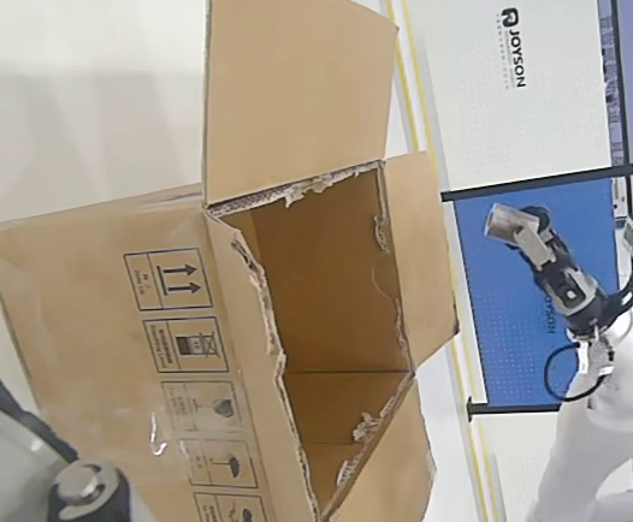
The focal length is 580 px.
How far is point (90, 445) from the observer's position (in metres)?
0.382

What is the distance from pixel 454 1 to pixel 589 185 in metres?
1.204

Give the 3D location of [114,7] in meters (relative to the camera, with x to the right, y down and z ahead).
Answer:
(-0.157, -0.199, 0.504)

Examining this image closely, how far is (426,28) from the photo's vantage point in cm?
314.2

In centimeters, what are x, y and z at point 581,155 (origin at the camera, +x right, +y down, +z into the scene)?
(141.0, -57.8, 295.8)

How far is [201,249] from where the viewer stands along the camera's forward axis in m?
0.316

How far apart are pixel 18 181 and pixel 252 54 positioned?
19.1cm

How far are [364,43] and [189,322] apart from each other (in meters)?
0.252

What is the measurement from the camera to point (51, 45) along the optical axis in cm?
44.5

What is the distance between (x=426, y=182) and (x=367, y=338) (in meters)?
0.190

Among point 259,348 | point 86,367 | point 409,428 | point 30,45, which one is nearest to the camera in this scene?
point 259,348

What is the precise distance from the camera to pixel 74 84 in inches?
18.12

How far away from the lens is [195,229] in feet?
1.031

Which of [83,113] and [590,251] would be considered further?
[590,251]

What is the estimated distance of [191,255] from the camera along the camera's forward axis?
31.9 cm

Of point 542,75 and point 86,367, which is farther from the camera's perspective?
point 542,75

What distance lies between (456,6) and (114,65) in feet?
9.633

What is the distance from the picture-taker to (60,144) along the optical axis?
444 millimetres

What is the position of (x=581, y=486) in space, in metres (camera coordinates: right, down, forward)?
(0.346, 0.297, 0.690)

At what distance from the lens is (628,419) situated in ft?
2.045

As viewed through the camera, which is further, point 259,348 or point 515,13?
point 515,13

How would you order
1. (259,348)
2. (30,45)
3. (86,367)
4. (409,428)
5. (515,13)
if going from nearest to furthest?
(259,348), (86,367), (30,45), (409,428), (515,13)
